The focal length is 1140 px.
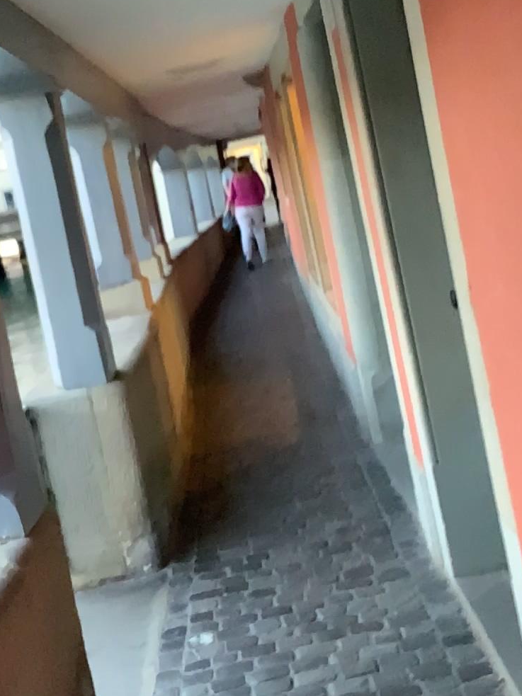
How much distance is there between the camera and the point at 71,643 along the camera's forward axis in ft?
8.72

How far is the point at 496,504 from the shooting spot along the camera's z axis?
3.32 meters

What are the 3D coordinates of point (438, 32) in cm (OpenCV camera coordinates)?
(30, -54, 195)

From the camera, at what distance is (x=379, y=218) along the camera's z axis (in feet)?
11.7

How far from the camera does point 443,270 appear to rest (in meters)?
3.40

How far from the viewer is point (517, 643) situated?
122 inches

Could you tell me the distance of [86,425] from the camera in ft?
14.0

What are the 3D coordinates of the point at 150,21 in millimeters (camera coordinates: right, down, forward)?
(-421, -1251, 4297)

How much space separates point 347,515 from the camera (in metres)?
4.40

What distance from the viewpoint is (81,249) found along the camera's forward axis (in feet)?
14.0

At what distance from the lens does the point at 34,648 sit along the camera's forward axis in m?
2.31

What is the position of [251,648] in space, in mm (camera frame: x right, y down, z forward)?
(-29, 913, 3498)
